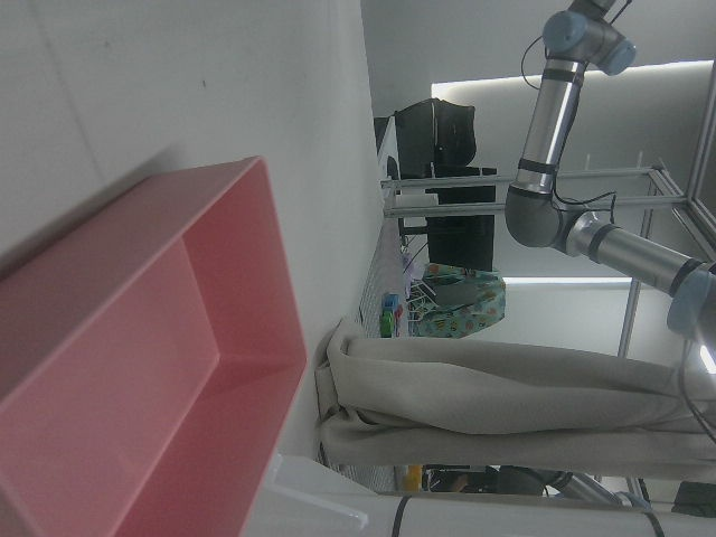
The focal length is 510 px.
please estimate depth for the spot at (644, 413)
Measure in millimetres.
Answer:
approx. 889 millimetres
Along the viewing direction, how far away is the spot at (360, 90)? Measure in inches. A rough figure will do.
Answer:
approx. 54 inches
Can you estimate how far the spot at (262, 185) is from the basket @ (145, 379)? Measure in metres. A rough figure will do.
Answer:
approx. 0.20 metres
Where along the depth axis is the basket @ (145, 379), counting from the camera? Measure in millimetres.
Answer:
approx. 446 millimetres
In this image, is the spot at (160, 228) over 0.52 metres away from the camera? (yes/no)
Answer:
no
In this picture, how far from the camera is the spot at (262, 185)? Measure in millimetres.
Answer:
approx. 463 millimetres
